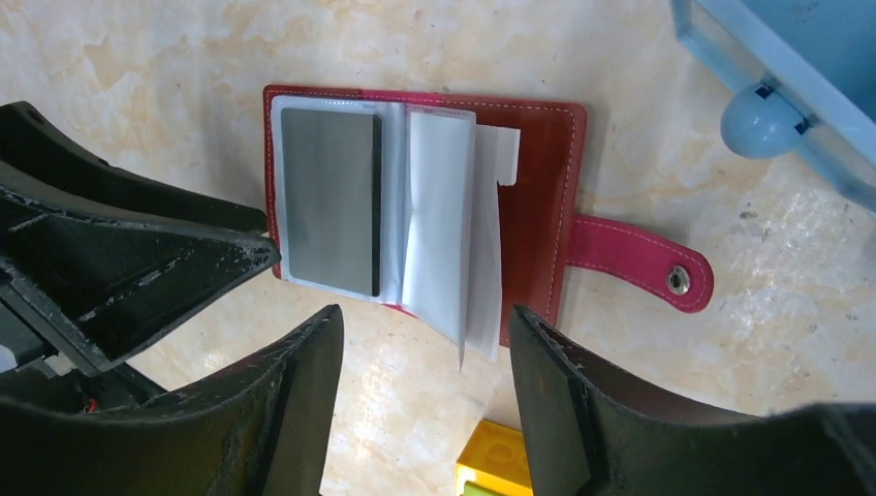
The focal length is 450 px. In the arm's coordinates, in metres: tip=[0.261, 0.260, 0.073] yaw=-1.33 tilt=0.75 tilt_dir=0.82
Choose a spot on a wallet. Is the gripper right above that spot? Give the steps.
Wallet: at (555, 238)
Where the gripper would land: (474, 277)
Error right in the image ≈ 0.029 m
Error up in the image ≈ 0.018 m
Image right, in the arm's axes = (cos(yaw), sin(yaw)) = (cos(-1.33), sin(-1.33)) = (0.238, -0.971)
Image up, in the arm's axes = (-sin(yaw), cos(yaw)) = (0.971, 0.238)
Move = error right · image right + error up · image up = 0.029 · (0.238, -0.971) + 0.018 · (0.971, 0.238) = (0.024, -0.024) m
New position = tip + move = (0.261, 0.260) + (0.024, -0.024) = (0.285, 0.236) m
Distance to move = √(0.024² + (-0.024)²) = 0.034 m
Lined up (within 0.02 m)? 0.034 ≥ 0.02, so no
